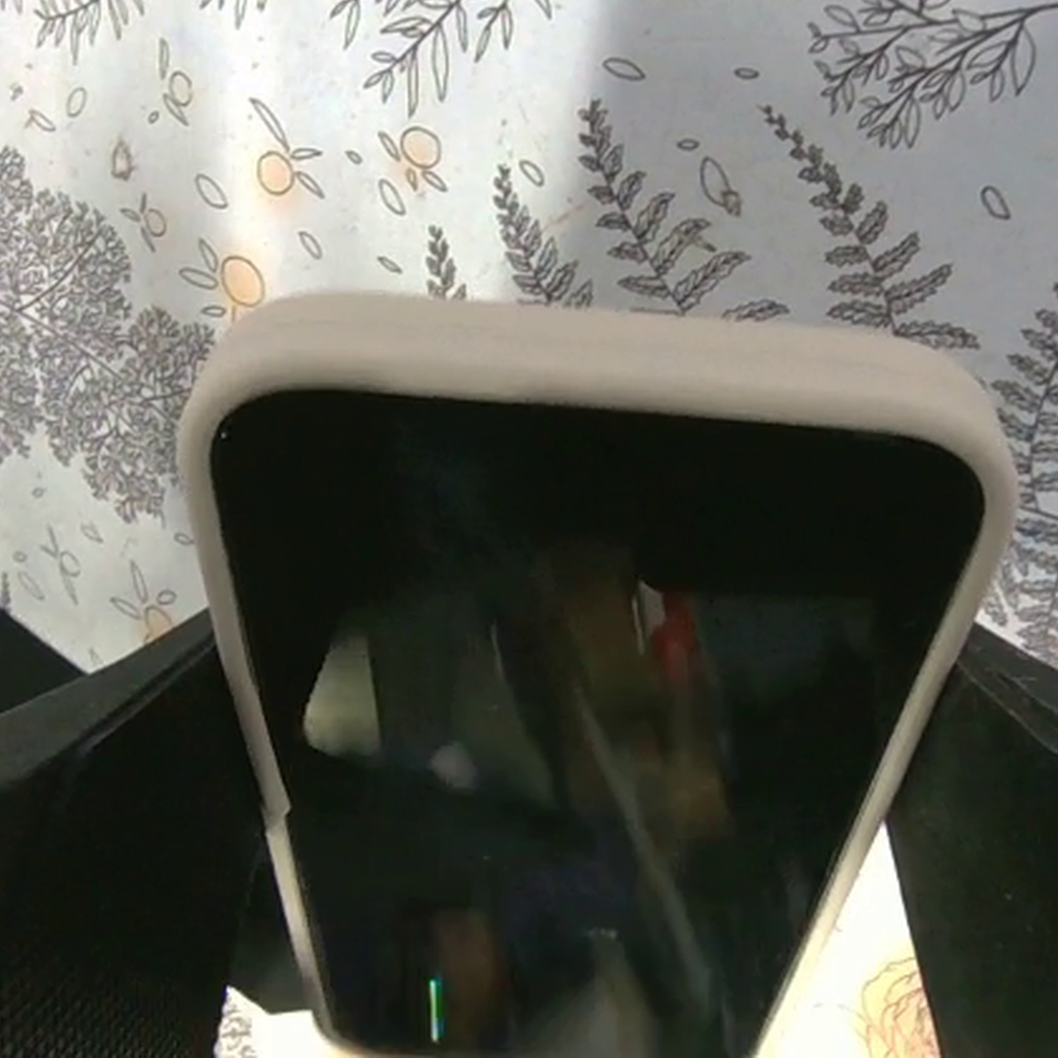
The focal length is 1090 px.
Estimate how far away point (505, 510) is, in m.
0.094
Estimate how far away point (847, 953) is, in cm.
19.8
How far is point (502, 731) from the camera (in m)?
0.116
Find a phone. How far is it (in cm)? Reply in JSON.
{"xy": [600, 542], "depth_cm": 9.6}
